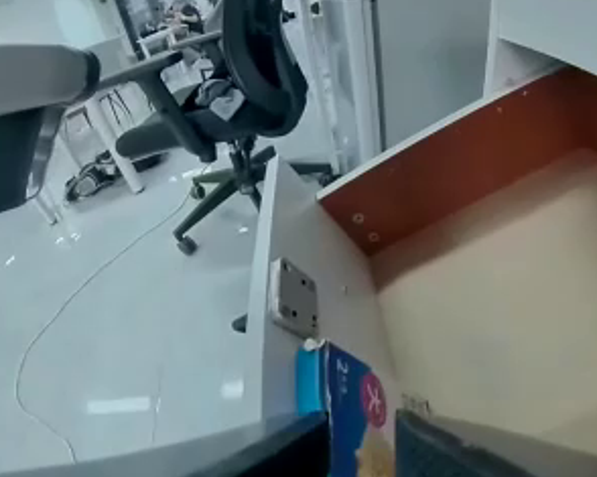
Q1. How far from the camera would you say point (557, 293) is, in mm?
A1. 182 millimetres

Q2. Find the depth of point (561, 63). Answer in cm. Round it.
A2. 19 centimetres

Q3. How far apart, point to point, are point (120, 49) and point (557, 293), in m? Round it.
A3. 5.35 metres

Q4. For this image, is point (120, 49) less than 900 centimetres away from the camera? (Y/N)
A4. Y

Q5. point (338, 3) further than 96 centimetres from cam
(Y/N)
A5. N

